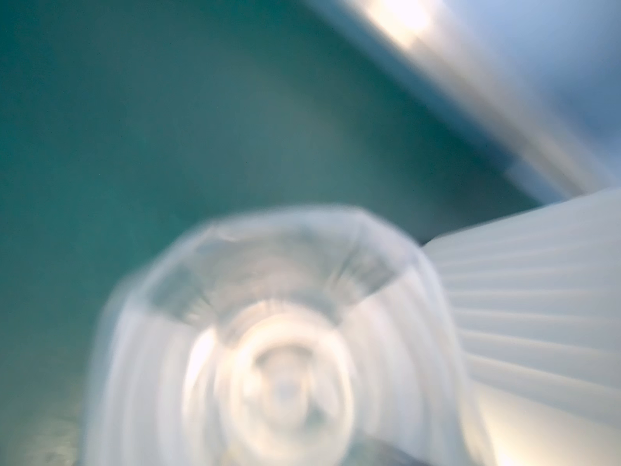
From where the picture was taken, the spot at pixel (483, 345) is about 7.4 in away.
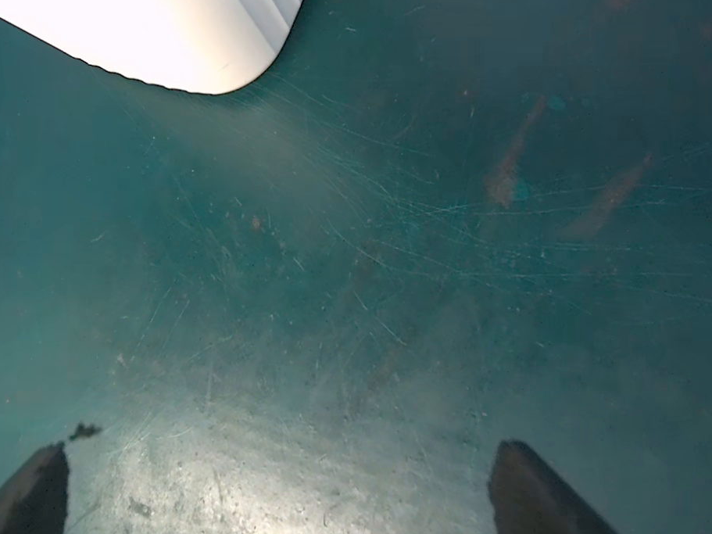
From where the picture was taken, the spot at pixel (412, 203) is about 11.3 in away.
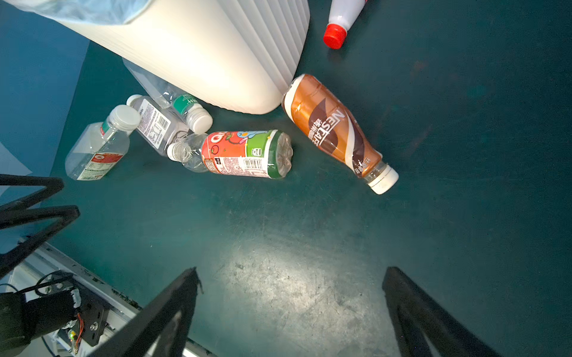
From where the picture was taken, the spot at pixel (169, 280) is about 13.6 in away.
